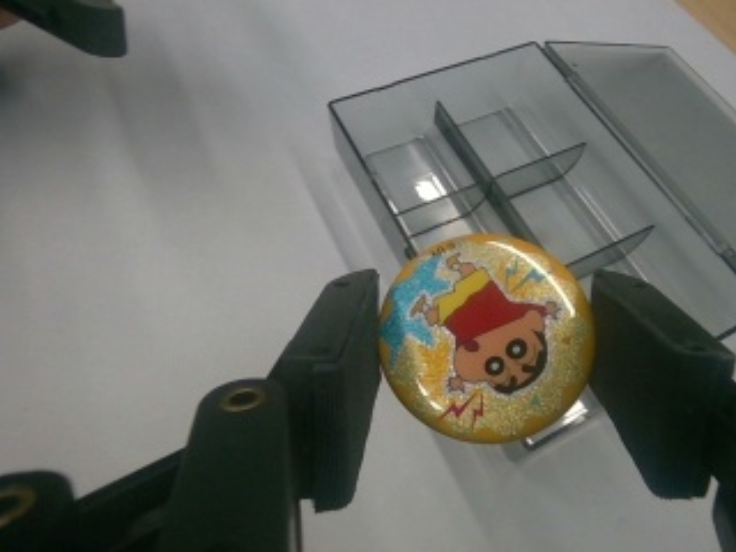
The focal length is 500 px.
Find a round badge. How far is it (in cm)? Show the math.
Location: (488, 325)
Opposite edges: (380, 339), (594, 339)
Size in pixels = 594 - 380 = 214 px
Physical size ~ 3.7 cm
Distance from the camera = focal length * physical size / size in pixels = 500 * 3.7 / 214 = 8.6 cm
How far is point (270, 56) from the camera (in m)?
0.316
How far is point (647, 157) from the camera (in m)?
0.240
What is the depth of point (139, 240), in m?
0.247
